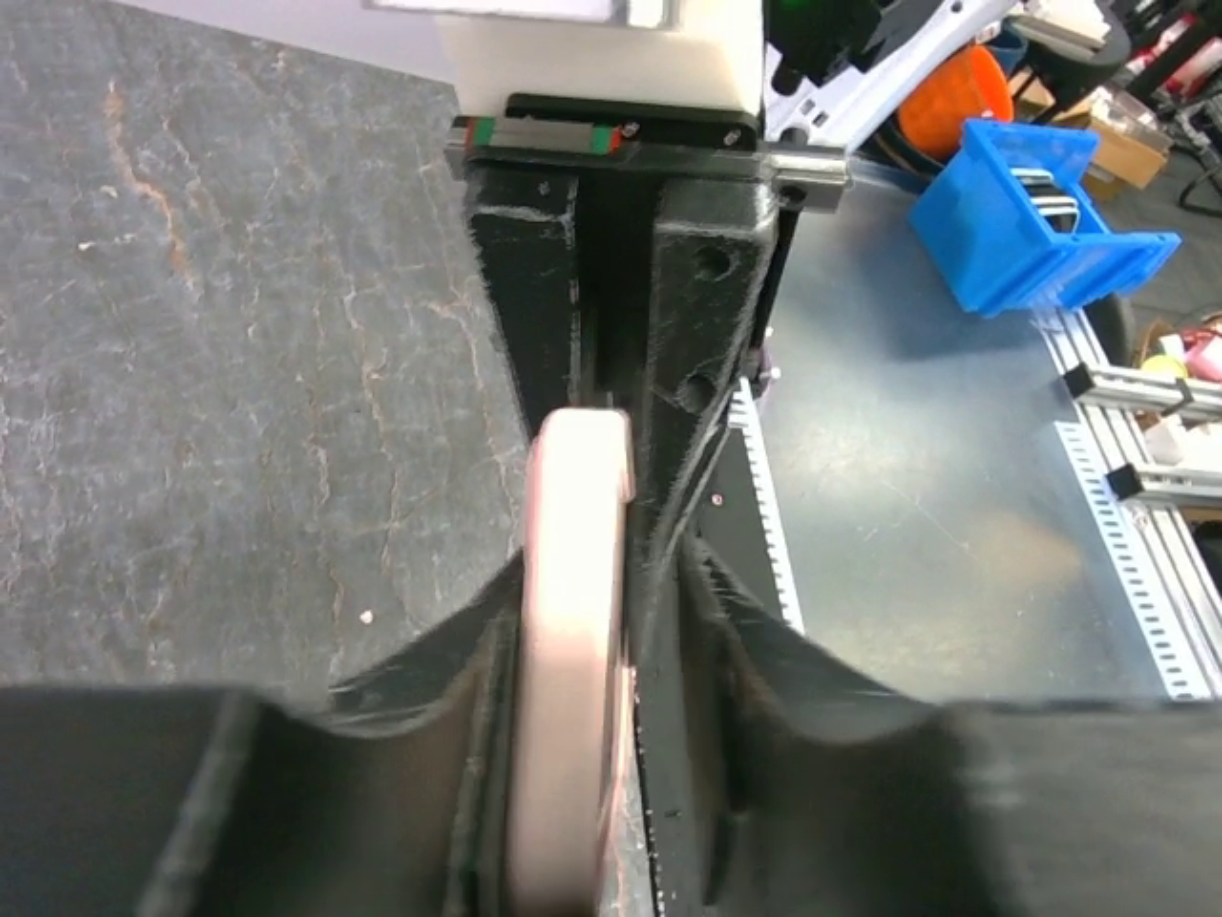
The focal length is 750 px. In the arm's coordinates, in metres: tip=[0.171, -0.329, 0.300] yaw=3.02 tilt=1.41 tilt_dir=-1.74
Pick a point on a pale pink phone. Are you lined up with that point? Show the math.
Pale pink phone: pixel (575, 679)
Spot straight below the gripper: (452, 764)
Gap right in the picture ≈ -0.016 m (measured in the arm's xy plane; from this camera angle, the point appears right of the landing spot)
Gap up in the picture ≈ -0.034 m (measured in the arm's xy plane; from this camera angle, the point appears above the landing spot)
Picture right, in the arm's axes = (cos(yaw), sin(yaw)) = (cos(3.02), sin(3.02)) = (-0.993, 0.121)
Picture up, in the arm's axes = (-sin(yaw), cos(yaw)) = (-0.121, -0.993)
Move = gap right × picture right + gap up × picture up = -0.016 × (-0.993, 0.121) + (-0.034) × (-0.121, -0.993) = (0.020, 0.032) m
Goal = tip + move = (0.171, -0.329) + (0.020, 0.032) = (0.191, -0.297) m
Length of the move = √(0.020² + 0.032²) = 0.038 m
Lined up (within 0.02 m)? 0.038 ≥ 0.02, so no
